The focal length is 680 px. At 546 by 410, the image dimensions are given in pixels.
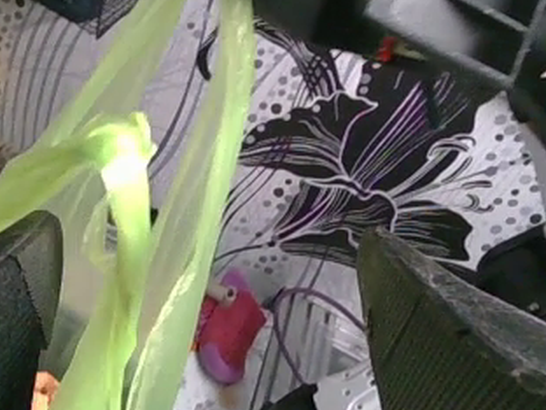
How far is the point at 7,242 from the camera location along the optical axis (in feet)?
0.396

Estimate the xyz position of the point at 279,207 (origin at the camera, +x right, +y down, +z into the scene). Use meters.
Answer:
(0.007, 0.002, 0.985)

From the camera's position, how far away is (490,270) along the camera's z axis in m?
0.606

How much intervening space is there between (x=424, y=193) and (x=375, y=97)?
15.1cm

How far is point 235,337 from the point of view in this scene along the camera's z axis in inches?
36.14

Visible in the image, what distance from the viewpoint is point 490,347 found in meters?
0.087

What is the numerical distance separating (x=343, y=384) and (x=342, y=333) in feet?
1.120

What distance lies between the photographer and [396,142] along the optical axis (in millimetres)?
894

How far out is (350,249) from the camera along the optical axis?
3.271 feet

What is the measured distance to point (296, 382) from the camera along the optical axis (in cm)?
93.1

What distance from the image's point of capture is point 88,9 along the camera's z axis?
734 millimetres

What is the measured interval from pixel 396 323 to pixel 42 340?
7.1 cm

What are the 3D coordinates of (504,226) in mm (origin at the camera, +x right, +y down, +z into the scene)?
(303, 27, 926)

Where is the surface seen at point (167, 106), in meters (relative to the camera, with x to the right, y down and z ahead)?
(-0.148, -0.138, 0.934)

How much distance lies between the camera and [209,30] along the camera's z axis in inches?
33.94

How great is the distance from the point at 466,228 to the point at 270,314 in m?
0.299
